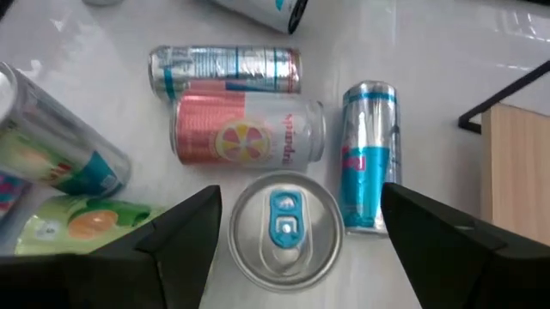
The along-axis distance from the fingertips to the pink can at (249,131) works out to 4.3 inches.
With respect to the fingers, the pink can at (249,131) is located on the left.
